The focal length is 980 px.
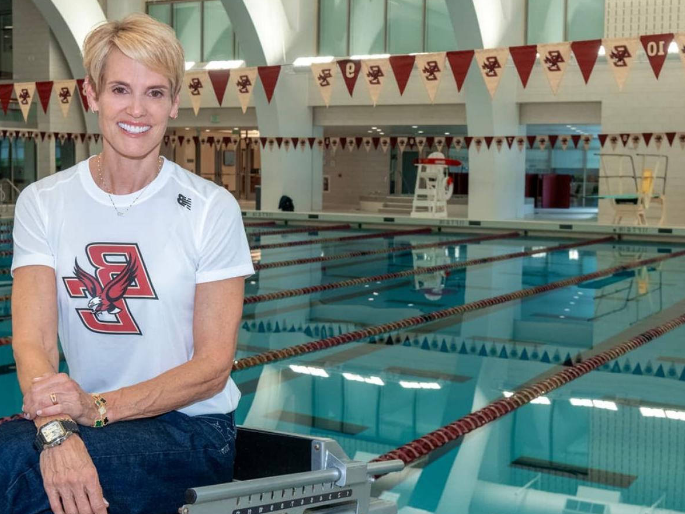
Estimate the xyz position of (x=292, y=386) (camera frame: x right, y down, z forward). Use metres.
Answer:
(-0.26, 0.67, 5.03)

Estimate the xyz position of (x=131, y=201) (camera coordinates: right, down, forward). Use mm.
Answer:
(-440, -116, 2035)

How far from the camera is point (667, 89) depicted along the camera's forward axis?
18953mm

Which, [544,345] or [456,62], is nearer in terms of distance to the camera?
[544,345]

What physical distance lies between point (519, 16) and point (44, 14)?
1044 centimetres

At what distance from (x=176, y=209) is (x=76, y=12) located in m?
21.2

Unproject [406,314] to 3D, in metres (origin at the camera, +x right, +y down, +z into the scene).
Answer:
(0.49, 0.44, 7.53)

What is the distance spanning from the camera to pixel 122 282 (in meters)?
1.97

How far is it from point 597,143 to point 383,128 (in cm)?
869

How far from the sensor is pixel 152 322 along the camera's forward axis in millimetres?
1978

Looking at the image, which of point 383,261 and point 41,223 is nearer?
point 41,223

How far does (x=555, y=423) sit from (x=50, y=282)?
2956mm

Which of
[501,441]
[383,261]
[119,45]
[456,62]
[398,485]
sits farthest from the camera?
[456,62]

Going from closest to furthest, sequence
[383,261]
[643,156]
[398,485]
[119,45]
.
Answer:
[119,45] → [398,485] → [383,261] → [643,156]

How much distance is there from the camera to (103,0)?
79.7 feet

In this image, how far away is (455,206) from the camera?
2508cm

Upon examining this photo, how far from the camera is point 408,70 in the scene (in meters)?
14.1

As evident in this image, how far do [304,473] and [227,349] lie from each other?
0.98 feet

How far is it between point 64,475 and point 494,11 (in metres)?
18.4

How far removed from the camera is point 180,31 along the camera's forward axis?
80.9 ft

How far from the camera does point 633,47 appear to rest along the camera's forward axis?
12.7 meters

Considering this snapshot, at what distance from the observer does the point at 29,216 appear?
2037mm

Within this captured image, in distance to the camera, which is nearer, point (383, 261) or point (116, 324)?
point (116, 324)
